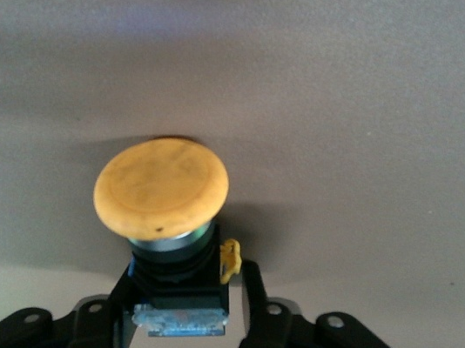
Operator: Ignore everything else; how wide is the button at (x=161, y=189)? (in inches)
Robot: 1.5 in.
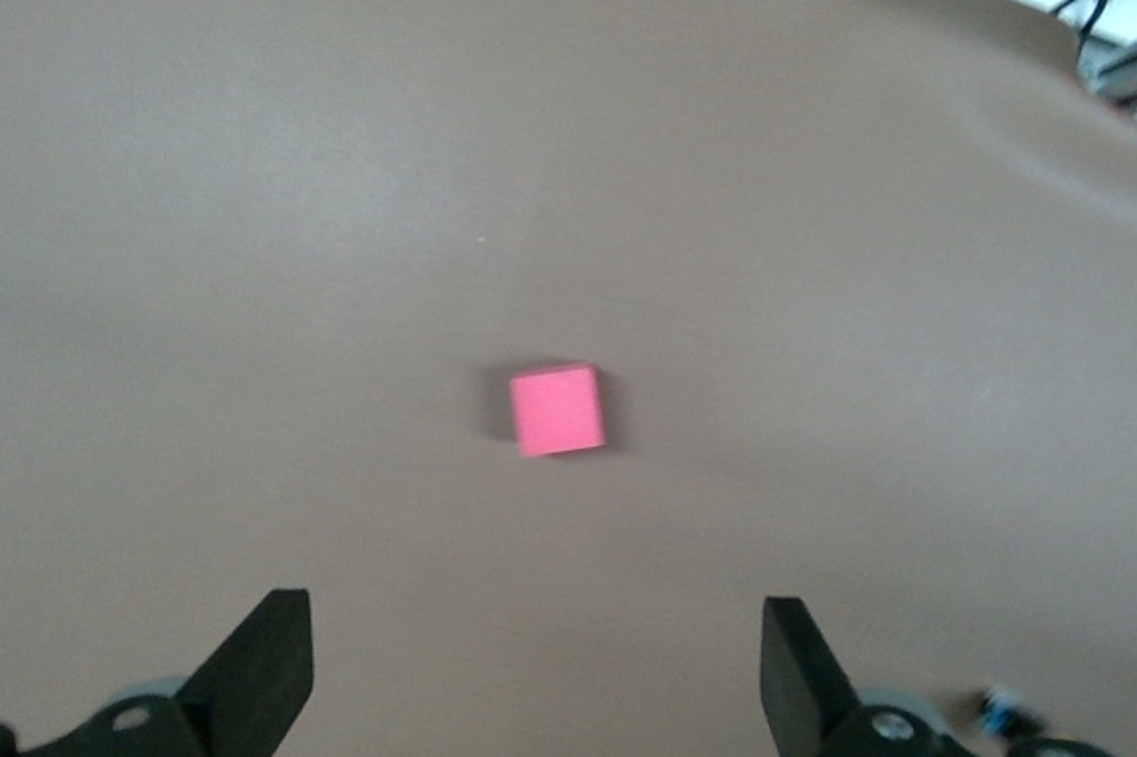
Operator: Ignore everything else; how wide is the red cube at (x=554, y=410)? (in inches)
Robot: 2.4 in.
